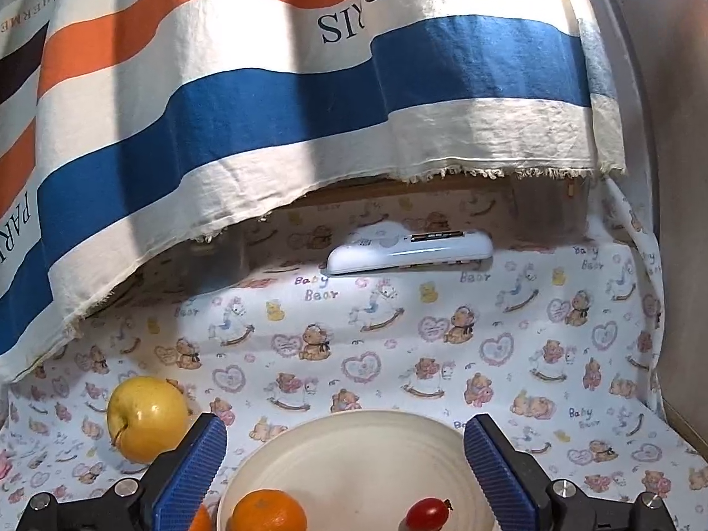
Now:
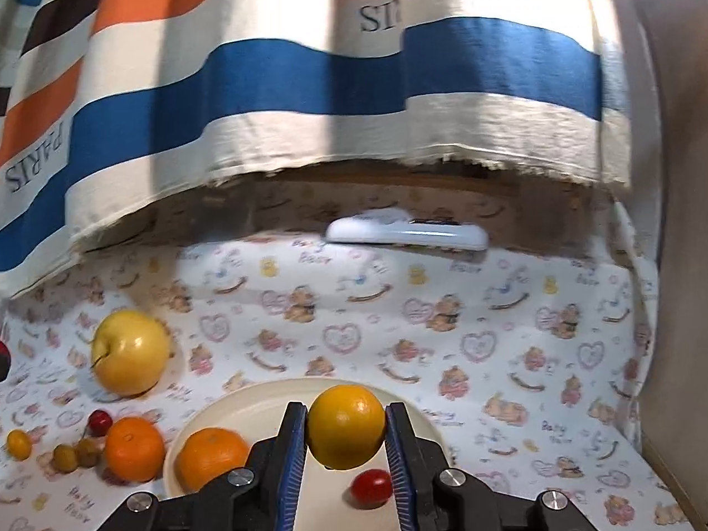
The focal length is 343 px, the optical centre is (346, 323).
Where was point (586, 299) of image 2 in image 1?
[593, 283]
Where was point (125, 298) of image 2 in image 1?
[130, 362]
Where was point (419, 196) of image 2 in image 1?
[409, 204]
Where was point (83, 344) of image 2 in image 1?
[96, 413]
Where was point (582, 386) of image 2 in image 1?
[601, 367]
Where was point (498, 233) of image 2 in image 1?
[494, 229]
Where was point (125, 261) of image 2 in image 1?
[122, 326]
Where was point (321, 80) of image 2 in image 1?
[294, 104]
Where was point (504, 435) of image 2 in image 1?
[536, 432]
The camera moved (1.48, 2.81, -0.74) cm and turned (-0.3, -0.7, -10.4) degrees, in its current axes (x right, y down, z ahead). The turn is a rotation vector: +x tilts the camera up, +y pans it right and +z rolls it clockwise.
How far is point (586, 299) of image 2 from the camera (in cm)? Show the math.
Match in image 1: (593, 283)
Lens distortion: too large to triangulate
Depth ≈ 27.9 cm
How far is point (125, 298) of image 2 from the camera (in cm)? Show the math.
Match in image 1: (130, 362)
Lens distortion: too large to triangulate
Depth ≈ 33.6 cm
